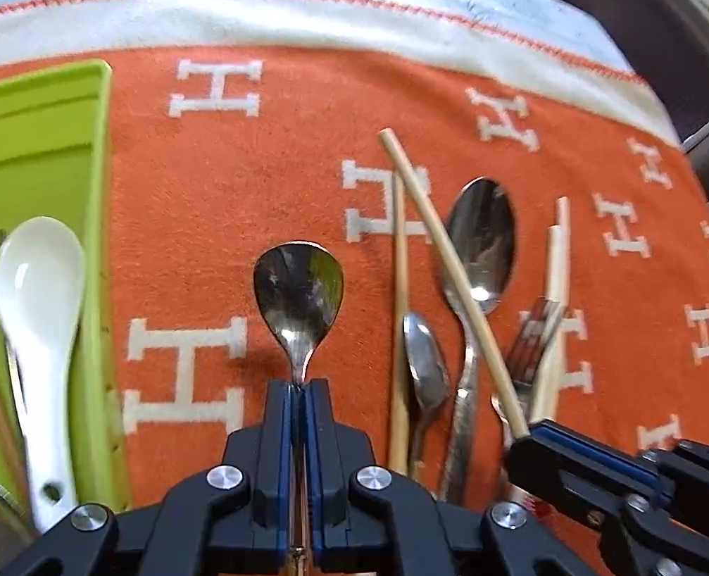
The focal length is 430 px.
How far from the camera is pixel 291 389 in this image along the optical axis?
4.68 inches

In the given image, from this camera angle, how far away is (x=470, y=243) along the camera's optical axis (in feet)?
0.62

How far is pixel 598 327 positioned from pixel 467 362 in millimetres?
96

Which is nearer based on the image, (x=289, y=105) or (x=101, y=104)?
(x=101, y=104)

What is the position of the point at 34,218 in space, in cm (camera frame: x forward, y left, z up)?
(13.9, 12.9, 2.9)

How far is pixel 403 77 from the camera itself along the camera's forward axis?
0.24 m

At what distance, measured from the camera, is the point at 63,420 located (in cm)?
11.4

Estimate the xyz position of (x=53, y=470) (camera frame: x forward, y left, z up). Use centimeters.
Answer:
(9.7, 8.7, -5.6)

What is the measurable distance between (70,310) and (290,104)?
148 mm

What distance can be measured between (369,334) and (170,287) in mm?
83

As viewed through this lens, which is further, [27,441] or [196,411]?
[196,411]

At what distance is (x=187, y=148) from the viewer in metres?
0.19

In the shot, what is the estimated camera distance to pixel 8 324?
0.12 m

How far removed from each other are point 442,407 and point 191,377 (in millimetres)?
99

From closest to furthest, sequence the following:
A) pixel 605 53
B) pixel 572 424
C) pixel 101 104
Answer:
pixel 101 104, pixel 572 424, pixel 605 53

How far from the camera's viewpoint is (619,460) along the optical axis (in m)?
0.11

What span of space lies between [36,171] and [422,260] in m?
0.19

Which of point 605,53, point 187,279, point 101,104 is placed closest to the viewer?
point 101,104

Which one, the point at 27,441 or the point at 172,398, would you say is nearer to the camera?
the point at 27,441

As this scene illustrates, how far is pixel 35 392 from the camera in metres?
0.11

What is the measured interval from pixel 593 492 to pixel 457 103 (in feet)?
0.72

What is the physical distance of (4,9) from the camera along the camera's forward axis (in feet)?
0.61

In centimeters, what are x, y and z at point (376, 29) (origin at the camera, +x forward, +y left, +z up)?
(25.4, -2.0, 17.2)
